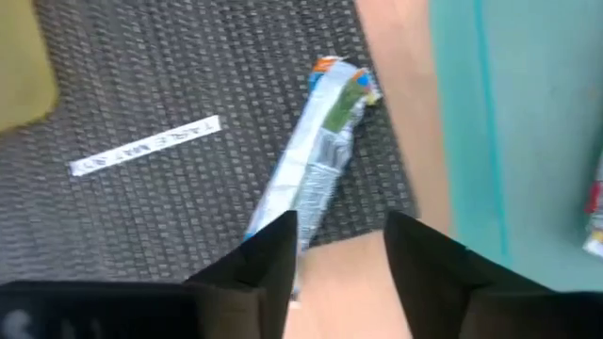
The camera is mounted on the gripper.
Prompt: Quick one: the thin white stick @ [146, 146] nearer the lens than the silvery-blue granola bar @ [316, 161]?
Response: nope

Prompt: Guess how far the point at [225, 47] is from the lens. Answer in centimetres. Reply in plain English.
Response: The photo places the point at [225, 47] at a depth of 17.9 cm.

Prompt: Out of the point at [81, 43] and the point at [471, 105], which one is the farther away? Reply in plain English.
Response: Checking the point at [81, 43] against the point at [471, 105], the farther from the camera turns out to be the point at [81, 43].

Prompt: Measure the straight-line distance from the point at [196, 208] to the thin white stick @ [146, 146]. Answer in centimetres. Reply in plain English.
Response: The segment joining the point at [196, 208] and the thin white stick @ [146, 146] has a length of 4.9 cm.

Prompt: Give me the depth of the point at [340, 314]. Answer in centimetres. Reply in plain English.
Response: The point at [340, 314] has a depth from the camera of 17.2 cm.

